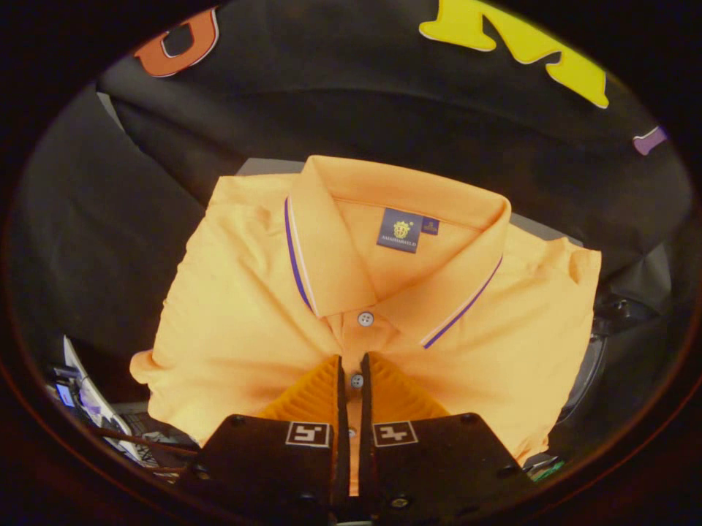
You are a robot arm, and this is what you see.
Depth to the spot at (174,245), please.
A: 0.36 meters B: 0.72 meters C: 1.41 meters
B: 0.72 meters
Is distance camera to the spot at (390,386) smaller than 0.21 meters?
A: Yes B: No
A: Yes
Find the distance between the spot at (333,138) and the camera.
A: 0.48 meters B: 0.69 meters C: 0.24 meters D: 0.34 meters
A: 0.48 meters
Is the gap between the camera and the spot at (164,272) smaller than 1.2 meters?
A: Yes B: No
A: Yes
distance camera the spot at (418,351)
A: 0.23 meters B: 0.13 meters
B: 0.13 meters
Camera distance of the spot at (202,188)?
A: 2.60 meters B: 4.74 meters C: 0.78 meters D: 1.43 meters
C: 0.78 meters
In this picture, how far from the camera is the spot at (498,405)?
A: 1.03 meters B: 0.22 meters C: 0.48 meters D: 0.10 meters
D: 0.10 meters
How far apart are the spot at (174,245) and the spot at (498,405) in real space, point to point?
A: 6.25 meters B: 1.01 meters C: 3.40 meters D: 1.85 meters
B: 1.01 meters
